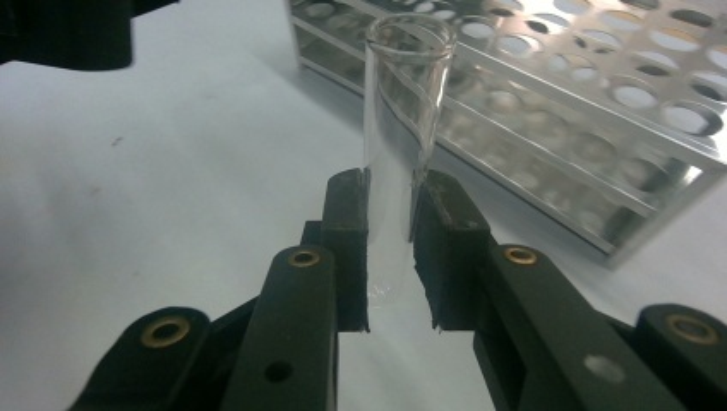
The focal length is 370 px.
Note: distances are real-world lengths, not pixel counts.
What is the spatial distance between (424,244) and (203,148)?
18.9 cm

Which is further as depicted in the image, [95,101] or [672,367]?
[95,101]

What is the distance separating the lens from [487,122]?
0.598ft

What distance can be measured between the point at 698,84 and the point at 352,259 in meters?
0.153

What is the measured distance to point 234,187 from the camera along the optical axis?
0.214 meters

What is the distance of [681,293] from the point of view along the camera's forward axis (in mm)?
168

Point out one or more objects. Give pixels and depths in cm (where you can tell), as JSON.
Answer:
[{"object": "clear glass test tube", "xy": [403, 112]}, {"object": "white tabletop", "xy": [174, 196], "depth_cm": 21.1}, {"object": "silver metal rack", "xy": [602, 112], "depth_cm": 13.7}]

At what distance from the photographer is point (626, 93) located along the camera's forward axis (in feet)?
0.455

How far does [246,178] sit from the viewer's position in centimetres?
21.8

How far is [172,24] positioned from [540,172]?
326 mm

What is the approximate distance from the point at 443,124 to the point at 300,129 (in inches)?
3.57

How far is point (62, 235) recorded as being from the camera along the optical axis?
197mm

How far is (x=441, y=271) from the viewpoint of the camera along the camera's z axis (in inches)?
3.12

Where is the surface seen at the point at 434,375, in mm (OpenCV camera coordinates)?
(29, 70, 152)

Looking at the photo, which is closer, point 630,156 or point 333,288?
point 333,288

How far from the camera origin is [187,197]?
210 mm

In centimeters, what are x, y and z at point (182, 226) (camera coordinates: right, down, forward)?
(-9.6, 1.2, 19.8)

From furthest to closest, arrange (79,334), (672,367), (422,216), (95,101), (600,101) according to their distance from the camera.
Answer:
(95,101) > (79,334) > (600,101) > (422,216) > (672,367)
